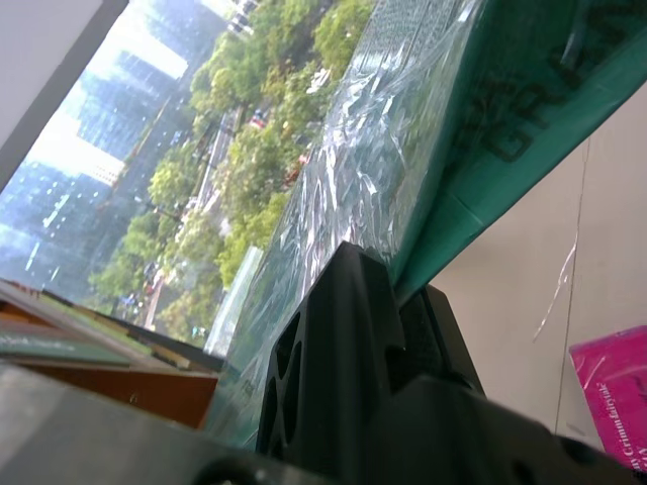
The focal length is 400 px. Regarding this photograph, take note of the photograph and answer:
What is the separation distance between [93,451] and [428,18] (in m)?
0.137

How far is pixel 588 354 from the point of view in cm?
31.0

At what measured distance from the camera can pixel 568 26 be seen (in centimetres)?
7.8

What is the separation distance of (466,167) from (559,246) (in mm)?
334

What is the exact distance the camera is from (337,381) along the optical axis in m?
0.067

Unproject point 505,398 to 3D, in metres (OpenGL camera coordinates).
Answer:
(0.188, -0.160, -0.408)

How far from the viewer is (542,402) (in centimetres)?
36.3

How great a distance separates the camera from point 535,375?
378 mm

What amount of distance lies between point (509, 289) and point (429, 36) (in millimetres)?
363

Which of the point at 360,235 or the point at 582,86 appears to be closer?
the point at 582,86

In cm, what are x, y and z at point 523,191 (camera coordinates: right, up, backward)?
(4.1, 1.1, -8.2)

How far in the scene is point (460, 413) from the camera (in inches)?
1.87

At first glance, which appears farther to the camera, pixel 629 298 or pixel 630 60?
pixel 629 298

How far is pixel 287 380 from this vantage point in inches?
3.14

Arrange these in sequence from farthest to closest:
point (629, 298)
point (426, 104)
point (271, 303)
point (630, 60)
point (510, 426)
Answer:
1. point (629, 298)
2. point (271, 303)
3. point (426, 104)
4. point (630, 60)
5. point (510, 426)

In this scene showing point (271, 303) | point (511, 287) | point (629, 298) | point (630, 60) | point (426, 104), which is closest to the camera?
point (630, 60)

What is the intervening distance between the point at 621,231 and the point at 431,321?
1.036 feet

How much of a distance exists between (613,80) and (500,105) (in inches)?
0.78

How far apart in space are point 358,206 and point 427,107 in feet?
0.118

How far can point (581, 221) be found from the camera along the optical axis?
0.344 metres

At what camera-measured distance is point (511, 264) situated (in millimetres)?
418

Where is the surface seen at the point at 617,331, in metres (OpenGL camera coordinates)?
(0.229, -0.069, -0.307)

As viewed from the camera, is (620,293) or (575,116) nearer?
(575,116)
